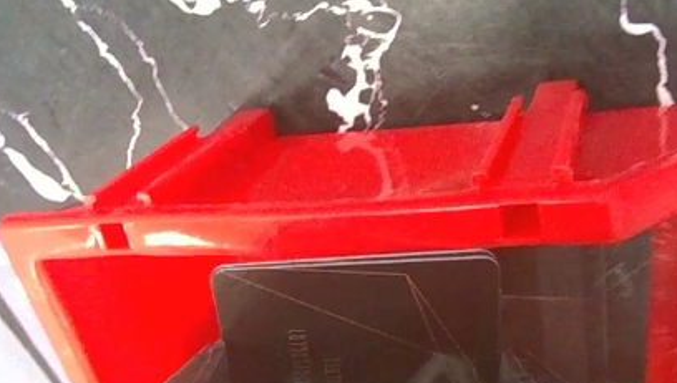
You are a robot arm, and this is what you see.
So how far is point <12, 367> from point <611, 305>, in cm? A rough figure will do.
Best guess: 25 centimeters.
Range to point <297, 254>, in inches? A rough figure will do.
The depth is 6 inches.
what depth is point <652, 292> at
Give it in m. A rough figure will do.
Close to 0.20 meters.
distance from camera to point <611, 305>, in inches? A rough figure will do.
It's about 8 inches away.
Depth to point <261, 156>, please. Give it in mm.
Maybe 209 millimeters.
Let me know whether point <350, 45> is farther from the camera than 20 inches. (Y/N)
N.
